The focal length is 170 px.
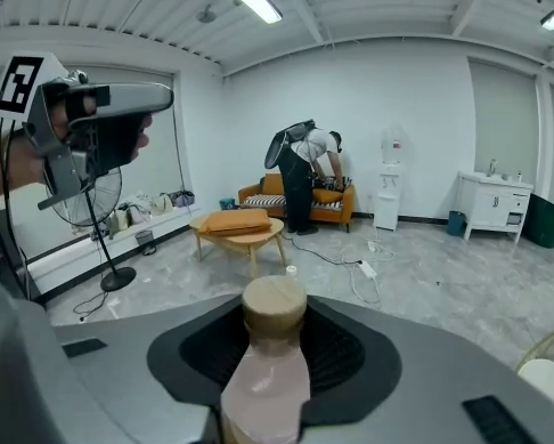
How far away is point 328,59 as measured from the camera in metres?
1.920

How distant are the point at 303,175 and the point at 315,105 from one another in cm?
130.0

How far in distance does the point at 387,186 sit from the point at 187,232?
3.005 meters

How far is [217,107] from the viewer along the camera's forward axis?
274.7 cm

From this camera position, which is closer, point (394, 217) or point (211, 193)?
point (394, 217)

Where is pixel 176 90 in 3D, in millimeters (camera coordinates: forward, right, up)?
(2102, -1606, 2066)

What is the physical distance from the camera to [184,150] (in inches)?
96.85

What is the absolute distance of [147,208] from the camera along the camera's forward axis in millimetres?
2115

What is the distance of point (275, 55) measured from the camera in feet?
6.823

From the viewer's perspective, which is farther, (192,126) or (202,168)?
(202,168)

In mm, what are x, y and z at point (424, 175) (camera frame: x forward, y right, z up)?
(1960, 2075, 633)

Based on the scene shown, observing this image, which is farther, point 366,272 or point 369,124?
point 369,124

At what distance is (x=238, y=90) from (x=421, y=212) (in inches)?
145.83

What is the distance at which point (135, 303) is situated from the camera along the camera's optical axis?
120.6cm

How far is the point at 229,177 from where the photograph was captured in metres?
3.419

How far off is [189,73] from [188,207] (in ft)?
7.309

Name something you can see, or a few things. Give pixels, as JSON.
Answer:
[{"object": "small pale pink container", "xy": [266, 382]}, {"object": "tan round cap", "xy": [273, 306]}]

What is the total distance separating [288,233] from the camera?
2.336 meters
